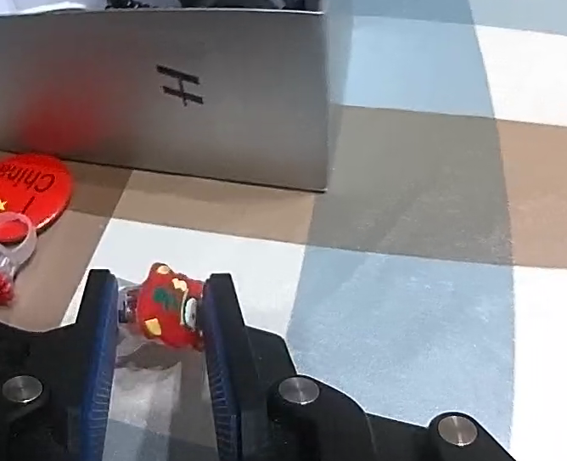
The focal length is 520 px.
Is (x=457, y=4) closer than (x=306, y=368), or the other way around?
(x=306, y=368)

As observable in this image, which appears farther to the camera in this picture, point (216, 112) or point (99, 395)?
point (216, 112)

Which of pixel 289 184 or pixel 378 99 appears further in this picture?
pixel 378 99

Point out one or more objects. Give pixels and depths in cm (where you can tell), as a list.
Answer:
- red round badge (17, 192): 16.3 cm
- checked tablecloth (530, 90): 19.0 cm
- open grey box (106, 90): 14.8 cm
- red toy ring (171, 306)

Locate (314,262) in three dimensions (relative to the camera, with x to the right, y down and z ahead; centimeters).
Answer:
(0.9, 0.9, 15.2)

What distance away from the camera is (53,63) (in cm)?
14.2

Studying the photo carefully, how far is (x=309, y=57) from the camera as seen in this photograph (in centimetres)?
12.8

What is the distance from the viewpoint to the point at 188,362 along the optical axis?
135 millimetres

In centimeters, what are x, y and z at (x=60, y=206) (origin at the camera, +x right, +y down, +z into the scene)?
(-7.3, -0.7, 16.2)

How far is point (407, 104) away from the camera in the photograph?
189 mm

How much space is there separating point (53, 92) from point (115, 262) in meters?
0.059

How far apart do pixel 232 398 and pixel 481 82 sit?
0.539ft

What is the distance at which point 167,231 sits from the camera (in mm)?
160

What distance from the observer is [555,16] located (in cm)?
22.0

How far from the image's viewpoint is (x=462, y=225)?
0.156m

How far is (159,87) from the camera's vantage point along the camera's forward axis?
0.144 metres

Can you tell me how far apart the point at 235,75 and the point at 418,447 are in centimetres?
10.2

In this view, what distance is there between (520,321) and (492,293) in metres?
0.012
